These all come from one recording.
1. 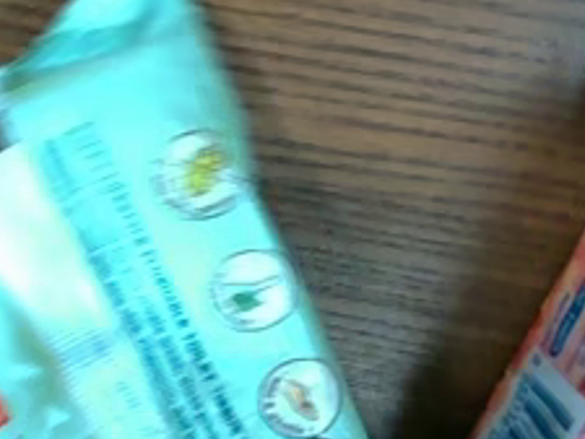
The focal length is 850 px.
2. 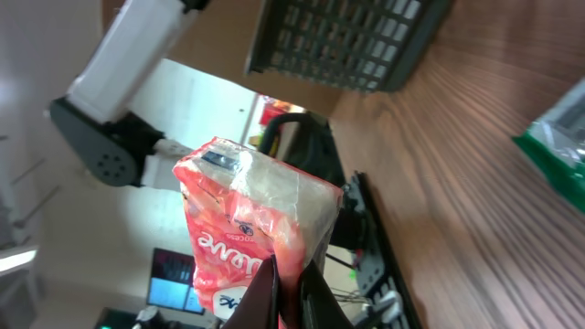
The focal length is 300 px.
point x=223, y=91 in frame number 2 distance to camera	2398 millimetres
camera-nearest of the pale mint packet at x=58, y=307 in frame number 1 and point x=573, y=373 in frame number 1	the pale mint packet at x=58, y=307 in frame number 1
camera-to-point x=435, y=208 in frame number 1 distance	150 millimetres
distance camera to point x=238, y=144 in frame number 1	130 millimetres
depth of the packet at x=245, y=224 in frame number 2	90 millimetres
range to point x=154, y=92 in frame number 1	117 millimetres
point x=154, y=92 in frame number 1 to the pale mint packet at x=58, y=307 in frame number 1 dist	34 millimetres
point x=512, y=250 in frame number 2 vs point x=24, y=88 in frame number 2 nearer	point x=512, y=250 in frame number 2
